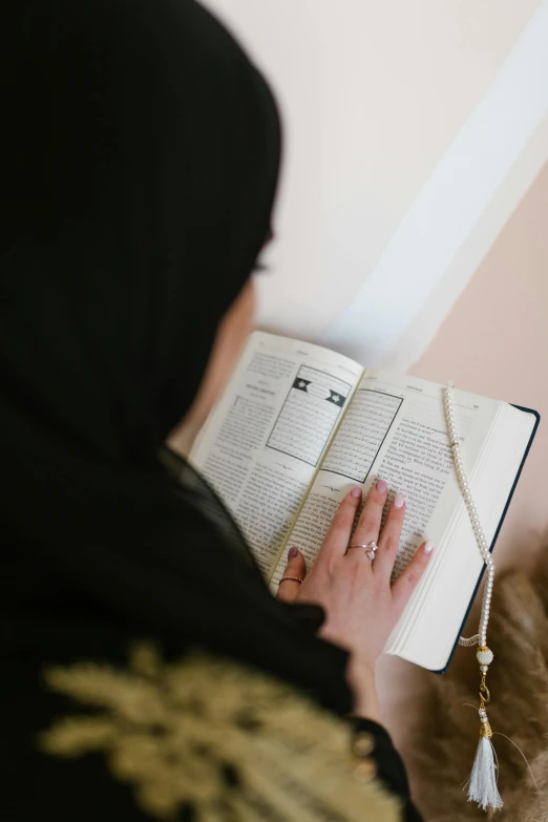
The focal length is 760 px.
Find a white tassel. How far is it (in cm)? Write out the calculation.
Position in the image: (484, 771)
Edge pixels: (483, 708), (484, 809)
Size in pixels = √((484 − 483)² + (809 − 708)²) = 101 px
Actual size ≈ 8.1 cm
Depth = focal length × actual size / size in pixels = 760 × 8.1 / 101 = 61.0 cm
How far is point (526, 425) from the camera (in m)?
0.603
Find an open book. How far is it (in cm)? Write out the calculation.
Position in the image: (363, 442)
Edge pixels: (225, 392), (492, 543)
Size in pixels = √((492 − 225)² + (543 − 392)²) = 307 px
Actual size ≈ 25.9 cm
Depth = focal length × actual size / size in pixels = 760 × 25.9 / 307 = 64.1 cm
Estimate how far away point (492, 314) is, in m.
0.748
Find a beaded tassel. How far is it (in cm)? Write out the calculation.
Position in the image: (485, 656)
Edge pixels: (450, 382), (491, 807)
Size in pixels = √((491 − 450)² + (807 − 382)²) = 427 px
Actual size ≈ 33.9 cm
Depth = focal length × actual size / size in pixels = 760 × 33.9 / 427 = 60.3 cm
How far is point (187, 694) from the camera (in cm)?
33.9
